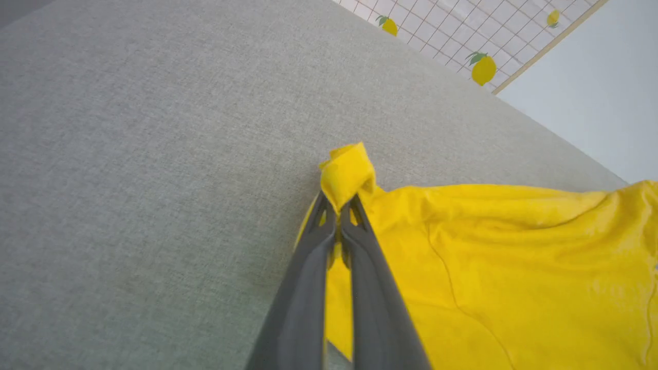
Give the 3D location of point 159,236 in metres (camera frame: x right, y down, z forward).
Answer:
(-0.088, 0.032, 0.129)

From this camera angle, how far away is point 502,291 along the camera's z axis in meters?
0.183

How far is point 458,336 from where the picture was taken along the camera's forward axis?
152 mm

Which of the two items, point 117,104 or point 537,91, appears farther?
point 537,91

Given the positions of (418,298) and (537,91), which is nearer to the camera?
(418,298)

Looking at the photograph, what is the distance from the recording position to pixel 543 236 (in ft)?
0.693

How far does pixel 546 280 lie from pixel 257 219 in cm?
23.7

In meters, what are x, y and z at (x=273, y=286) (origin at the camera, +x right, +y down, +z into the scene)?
(-0.030, 0.062, 0.138)

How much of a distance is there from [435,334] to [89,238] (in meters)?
0.196

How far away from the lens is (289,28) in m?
0.249

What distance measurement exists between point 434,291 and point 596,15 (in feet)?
3.741

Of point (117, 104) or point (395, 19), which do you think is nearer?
point (117, 104)

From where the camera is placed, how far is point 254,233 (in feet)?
0.479

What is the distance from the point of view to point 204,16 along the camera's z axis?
0.219 metres

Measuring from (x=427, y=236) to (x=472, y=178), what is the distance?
0.093 meters

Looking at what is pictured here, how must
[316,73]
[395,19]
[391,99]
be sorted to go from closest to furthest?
[316,73]
[391,99]
[395,19]

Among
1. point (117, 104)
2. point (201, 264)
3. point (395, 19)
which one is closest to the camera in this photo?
point (201, 264)

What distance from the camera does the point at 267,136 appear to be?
178 millimetres

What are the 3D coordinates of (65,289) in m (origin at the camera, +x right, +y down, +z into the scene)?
(-0.119, 0.052, 0.107)

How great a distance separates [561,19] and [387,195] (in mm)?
883

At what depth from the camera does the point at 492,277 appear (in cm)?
18.5

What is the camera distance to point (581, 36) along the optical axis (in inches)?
31.61

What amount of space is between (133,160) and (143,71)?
72 millimetres
